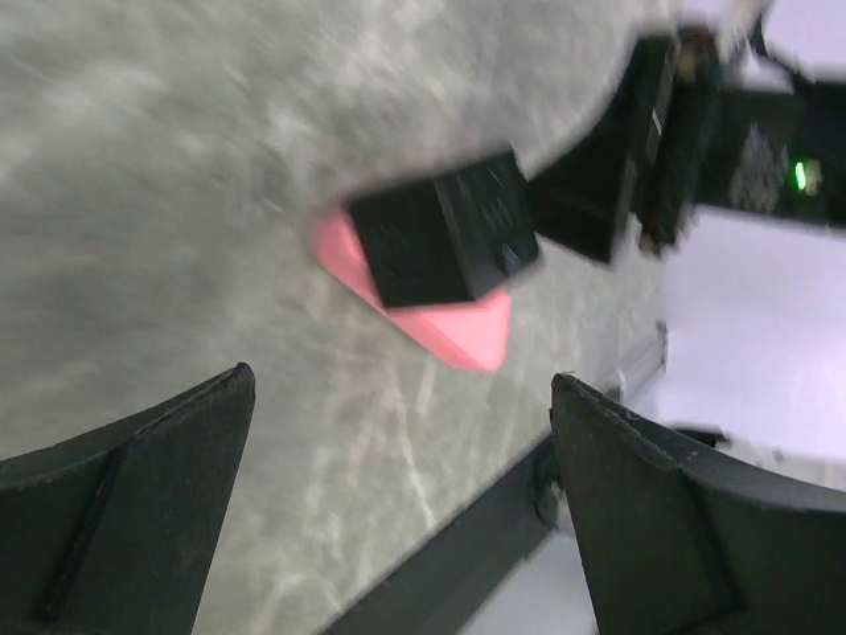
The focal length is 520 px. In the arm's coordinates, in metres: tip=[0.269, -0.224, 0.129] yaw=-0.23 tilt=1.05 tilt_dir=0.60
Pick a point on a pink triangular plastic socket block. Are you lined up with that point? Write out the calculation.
Pink triangular plastic socket block: pixel (465, 334)
Going straight down, the gripper lands at: (201, 326)
Error right in the image ≈ 0.123 m
Error up in the image ≈ -0.014 m
Image right, in the arm's axes = (cos(yaw), sin(yaw)) = (cos(-0.23), sin(-0.23)) = (0.974, -0.228)
Image up, in the arm's axes = (-sin(yaw), cos(yaw)) = (0.228, 0.974)
Move = error right × image right + error up × image up = 0.123 × (0.974, -0.228) + (-0.014) × (0.228, 0.974) = (0.117, -0.042) m
Target = tip + move = (0.269, -0.224) + (0.117, -0.042) = (0.386, -0.266) m
Length of the move = √(0.117² + (-0.042)²) = 0.124 m
Lined up (within 0.02 m)? 0.124 ≥ 0.02, so no
